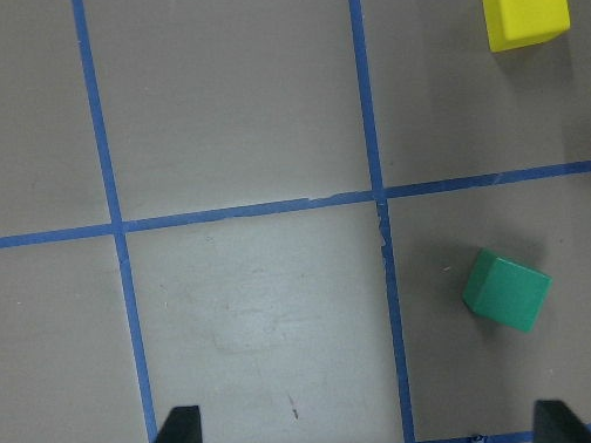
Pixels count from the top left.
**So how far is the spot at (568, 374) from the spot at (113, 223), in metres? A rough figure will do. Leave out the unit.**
0.44

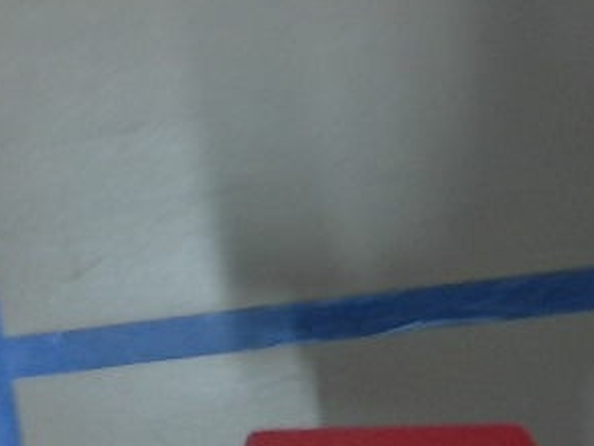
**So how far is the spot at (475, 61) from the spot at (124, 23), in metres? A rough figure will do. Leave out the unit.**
0.08

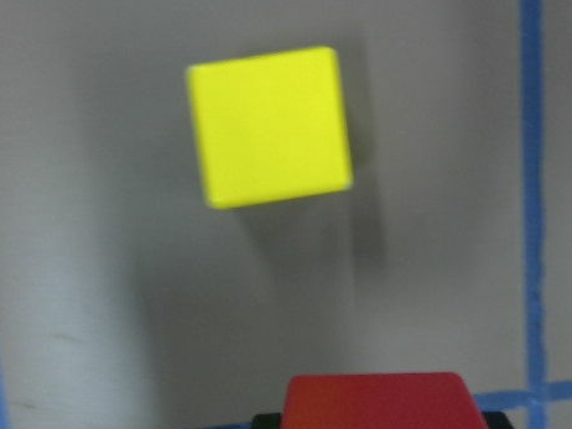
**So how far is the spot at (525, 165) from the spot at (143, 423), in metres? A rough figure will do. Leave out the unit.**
0.20

